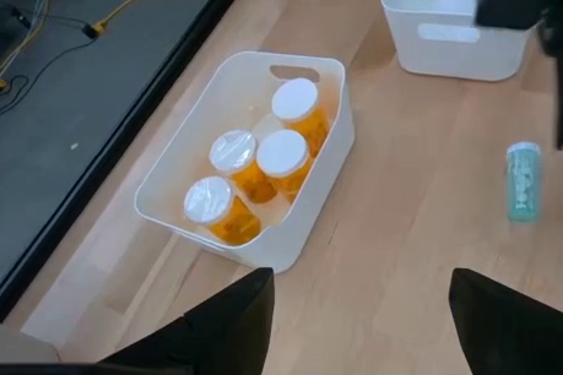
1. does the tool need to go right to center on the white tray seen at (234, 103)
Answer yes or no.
no
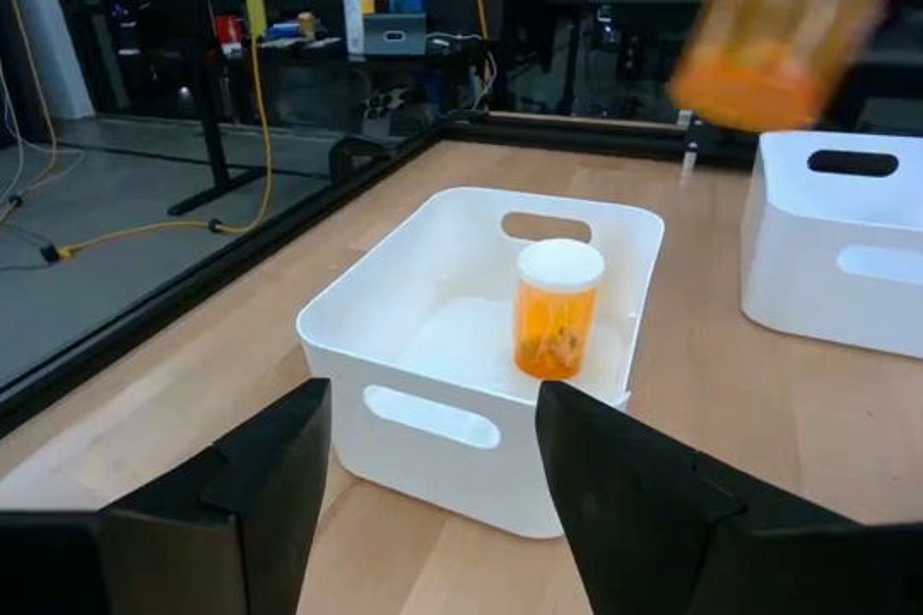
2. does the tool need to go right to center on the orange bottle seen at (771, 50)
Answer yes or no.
yes
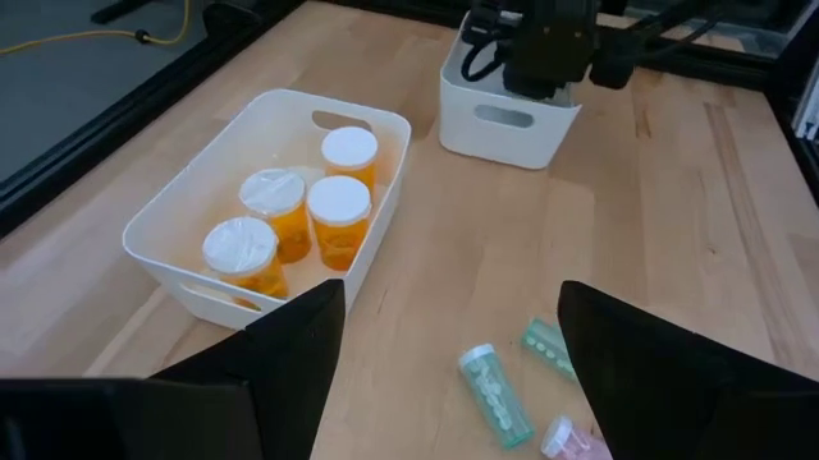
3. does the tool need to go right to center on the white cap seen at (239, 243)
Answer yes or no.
no
